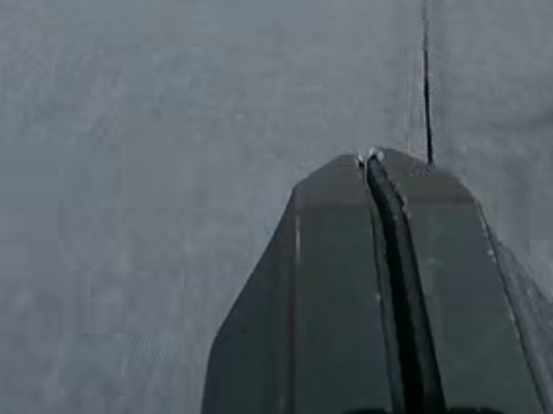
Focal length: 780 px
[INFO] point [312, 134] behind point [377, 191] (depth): 110 millimeters
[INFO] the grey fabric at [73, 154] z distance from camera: 181 millimeters
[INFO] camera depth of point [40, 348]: 142 millimeters
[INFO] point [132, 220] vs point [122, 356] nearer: point [122, 356]
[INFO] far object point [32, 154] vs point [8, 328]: point [32, 154]
